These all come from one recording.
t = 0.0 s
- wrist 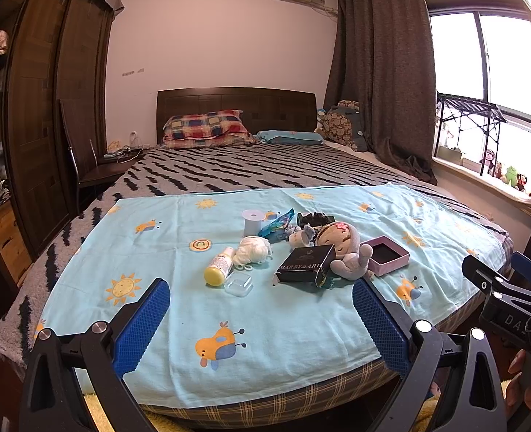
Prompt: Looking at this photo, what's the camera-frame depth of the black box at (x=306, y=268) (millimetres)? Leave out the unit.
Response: 308

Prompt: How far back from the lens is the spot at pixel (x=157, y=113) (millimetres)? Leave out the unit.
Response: 1648

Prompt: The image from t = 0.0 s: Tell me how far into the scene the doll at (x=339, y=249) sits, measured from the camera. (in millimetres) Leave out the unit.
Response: 349

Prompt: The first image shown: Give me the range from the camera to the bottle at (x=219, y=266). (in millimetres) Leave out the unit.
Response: 320

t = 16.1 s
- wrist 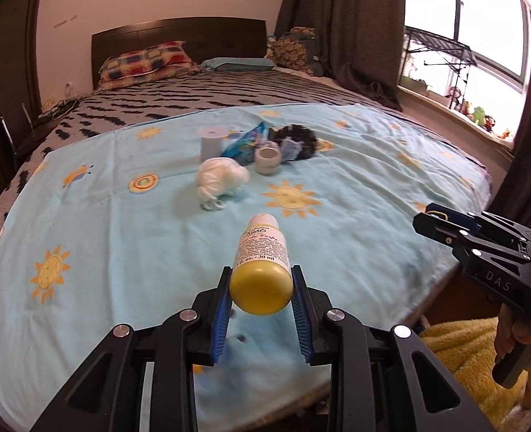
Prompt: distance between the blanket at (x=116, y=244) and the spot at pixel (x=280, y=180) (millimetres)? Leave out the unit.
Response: 210

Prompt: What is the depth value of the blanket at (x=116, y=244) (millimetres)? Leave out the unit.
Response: 186

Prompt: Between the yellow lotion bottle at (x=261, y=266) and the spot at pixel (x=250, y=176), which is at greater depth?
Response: spot at pixel (x=250, y=176)

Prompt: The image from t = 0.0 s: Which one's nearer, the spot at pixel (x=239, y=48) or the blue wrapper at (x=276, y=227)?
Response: blue wrapper at (x=276, y=227)

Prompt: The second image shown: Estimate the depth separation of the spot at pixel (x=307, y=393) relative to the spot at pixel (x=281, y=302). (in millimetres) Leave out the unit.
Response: 36

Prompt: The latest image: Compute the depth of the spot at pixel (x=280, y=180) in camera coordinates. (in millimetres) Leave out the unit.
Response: 289

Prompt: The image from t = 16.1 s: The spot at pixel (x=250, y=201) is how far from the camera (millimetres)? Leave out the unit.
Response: 251

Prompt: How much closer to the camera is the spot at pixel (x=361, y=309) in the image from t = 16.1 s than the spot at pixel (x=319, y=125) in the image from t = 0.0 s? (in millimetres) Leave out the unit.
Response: 1872

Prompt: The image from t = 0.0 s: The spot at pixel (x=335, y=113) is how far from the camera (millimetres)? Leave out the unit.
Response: 1837

